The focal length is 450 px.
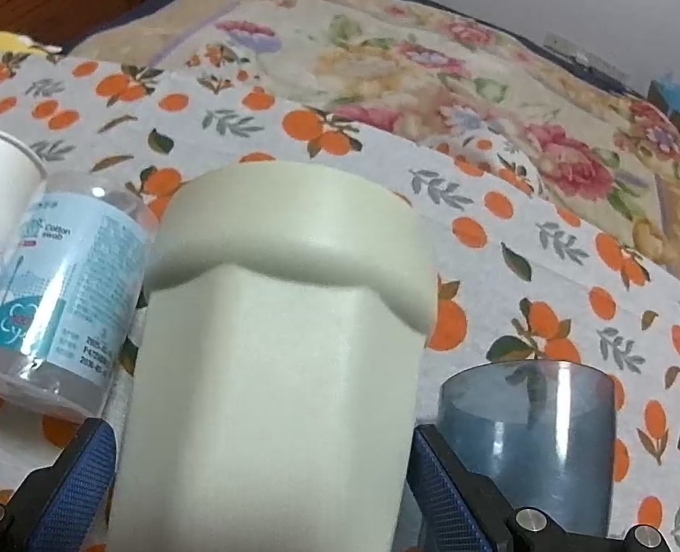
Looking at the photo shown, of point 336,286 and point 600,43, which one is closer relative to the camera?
point 336,286

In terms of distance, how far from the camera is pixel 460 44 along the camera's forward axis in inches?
37.38

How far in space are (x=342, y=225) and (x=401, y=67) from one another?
836mm

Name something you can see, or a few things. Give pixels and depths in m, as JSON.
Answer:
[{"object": "blue translucent cup", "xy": [525, 478], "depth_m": 0.108}, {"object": "large pale green cup", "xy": [271, 405], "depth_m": 0.088}, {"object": "orange-print tablecloth", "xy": [525, 260], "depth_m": 0.228}]

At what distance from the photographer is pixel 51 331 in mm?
113

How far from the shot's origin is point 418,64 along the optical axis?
0.844 meters

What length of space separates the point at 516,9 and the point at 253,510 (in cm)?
207.9

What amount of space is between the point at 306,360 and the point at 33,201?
0.406 ft

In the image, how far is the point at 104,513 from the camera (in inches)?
5.08

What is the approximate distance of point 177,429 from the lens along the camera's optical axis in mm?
87

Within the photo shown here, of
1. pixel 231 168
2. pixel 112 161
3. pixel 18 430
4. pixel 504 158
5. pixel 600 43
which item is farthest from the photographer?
pixel 600 43

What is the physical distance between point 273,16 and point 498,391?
970 millimetres

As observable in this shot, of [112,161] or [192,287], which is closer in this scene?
[192,287]

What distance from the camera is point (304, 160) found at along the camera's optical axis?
24.0 centimetres

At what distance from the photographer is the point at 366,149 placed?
0.252m

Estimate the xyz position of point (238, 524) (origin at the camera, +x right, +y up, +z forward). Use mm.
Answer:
(-19, -50, 78)

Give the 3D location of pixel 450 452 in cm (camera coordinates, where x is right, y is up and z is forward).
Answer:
(2.8, -4.2, 10.0)

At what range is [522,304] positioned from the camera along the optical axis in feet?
0.697
